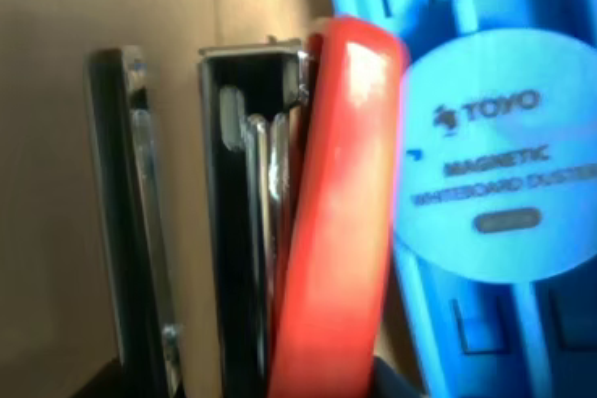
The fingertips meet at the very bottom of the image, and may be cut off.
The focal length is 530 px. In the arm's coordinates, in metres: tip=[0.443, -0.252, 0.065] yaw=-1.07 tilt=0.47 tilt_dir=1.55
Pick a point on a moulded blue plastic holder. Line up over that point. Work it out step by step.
Moulded blue plastic holder: at (531, 269)
Spot straight below the gripper: (236, 385)
Gap right in the picture ≈ 0.049 m
Gap up in the picture ≈ 0.017 m
Picture right, in the arm's axes = (cos(yaw), sin(yaw)) = (cos(-1.07), sin(-1.07)) = (0.480, -0.877)
Picture up, in the arm's axes = (-sin(yaw), cos(yaw)) = (0.877, 0.480)
Move = gap right × picture right + gap up × picture up = 0.049 × (0.480, -0.877) + 0.017 × (0.877, 0.480) = (0.038, -0.035) m
Target = tip + move = (0.443, -0.252) + (0.038, -0.035) = (0.481, -0.287) m
Distance to move = √(0.038² + (-0.035)²) = 0.052 m
Lined up before moving (within 0.02 m)? 0.052 ≥ 0.02, so no
